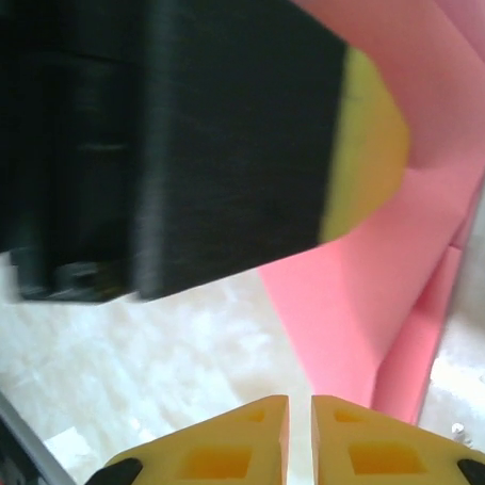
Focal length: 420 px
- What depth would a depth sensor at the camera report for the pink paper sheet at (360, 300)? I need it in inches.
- 5.1 inches
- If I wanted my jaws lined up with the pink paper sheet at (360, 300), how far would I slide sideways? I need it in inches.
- 0.7 inches right
